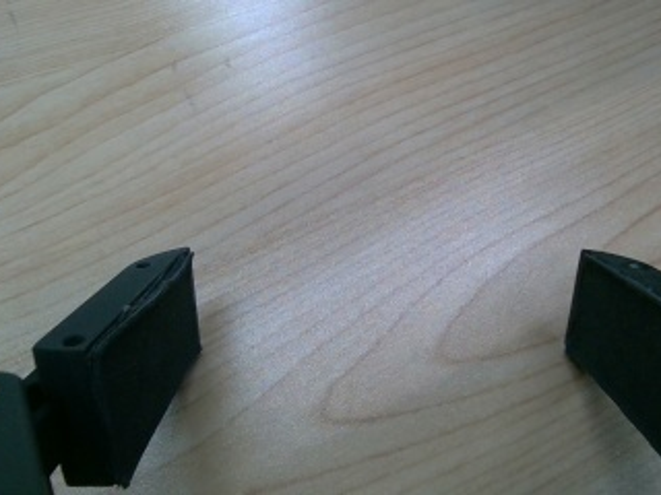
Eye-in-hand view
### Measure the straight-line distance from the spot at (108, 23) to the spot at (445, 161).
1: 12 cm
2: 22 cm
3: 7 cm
1

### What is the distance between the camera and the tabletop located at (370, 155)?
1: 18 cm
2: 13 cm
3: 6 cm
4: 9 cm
2

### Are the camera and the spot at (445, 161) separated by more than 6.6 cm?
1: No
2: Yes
2

